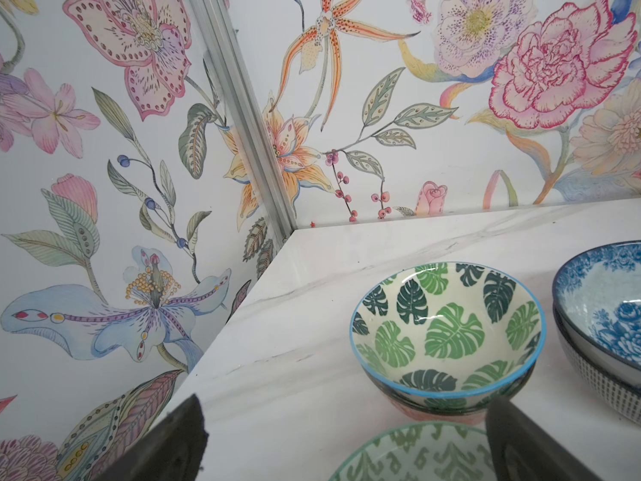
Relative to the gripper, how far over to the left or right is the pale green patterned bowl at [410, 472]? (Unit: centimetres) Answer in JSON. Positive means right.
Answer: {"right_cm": 2.8}
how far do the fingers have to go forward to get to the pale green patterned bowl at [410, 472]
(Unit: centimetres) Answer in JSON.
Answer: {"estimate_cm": 0.8}
